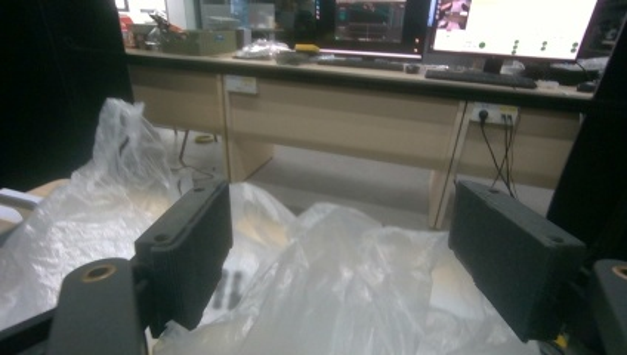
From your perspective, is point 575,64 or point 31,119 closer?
point 31,119

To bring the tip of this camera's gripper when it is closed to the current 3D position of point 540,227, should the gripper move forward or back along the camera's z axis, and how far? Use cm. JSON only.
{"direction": "back", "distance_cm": 4.0}

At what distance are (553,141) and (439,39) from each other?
2.301ft

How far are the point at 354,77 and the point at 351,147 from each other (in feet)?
1.379

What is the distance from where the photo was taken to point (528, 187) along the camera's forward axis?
157.0cm

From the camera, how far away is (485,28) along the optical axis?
146.9 cm

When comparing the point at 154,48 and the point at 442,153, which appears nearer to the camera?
the point at 442,153

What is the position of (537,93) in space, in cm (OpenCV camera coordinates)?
(73.4, -27.7, 103.8)

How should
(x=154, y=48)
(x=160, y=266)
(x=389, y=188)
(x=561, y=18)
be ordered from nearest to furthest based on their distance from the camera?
(x=160, y=266), (x=561, y=18), (x=154, y=48), (x=389, y=188)

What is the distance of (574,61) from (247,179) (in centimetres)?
180.1

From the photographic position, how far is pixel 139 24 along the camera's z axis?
6.069ft

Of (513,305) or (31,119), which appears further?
(31,119)

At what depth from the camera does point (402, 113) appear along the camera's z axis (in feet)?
4.973

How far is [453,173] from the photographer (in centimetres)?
156.1

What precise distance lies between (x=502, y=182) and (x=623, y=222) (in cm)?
56.3

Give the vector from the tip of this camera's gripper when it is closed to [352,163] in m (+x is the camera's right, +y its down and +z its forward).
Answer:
(0.299, -0.127, 2.348)

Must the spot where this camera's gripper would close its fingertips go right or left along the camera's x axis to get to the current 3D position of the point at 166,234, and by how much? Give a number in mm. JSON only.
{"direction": "left", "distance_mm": 41}

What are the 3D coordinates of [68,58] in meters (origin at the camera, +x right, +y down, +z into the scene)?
(-0.938, -0.464, 1.225)

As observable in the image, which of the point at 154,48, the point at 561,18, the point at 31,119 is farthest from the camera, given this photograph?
the point at 154,48

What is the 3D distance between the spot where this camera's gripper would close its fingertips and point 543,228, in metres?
0.059

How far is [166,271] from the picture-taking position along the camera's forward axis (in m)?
0.065

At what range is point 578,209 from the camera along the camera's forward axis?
1.060 metres

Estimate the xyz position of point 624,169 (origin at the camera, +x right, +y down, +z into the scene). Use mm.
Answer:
(916, -28, 936)

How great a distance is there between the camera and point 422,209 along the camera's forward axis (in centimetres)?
193.5

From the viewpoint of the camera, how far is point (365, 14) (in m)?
1.693

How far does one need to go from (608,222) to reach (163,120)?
6.922 ft

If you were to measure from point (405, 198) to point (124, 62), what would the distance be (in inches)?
65.53
